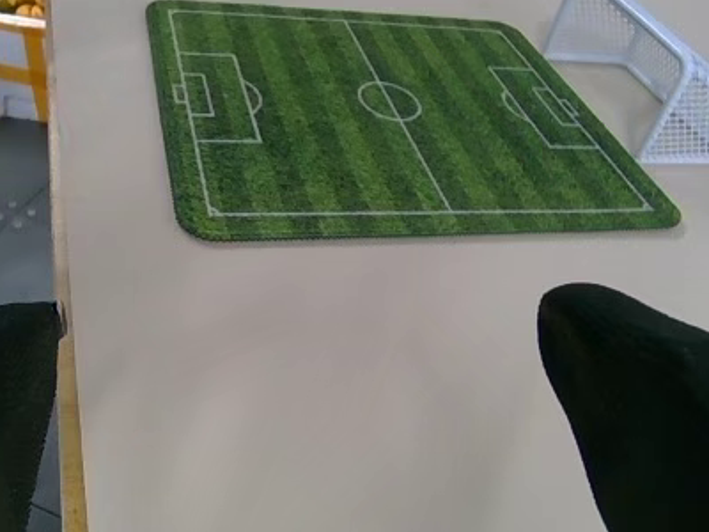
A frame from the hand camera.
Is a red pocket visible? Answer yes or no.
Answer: No
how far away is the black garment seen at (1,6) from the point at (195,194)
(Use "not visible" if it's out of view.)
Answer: not visible
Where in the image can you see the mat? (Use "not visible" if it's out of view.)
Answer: (394,121)
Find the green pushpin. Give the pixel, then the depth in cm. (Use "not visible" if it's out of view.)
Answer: not visible
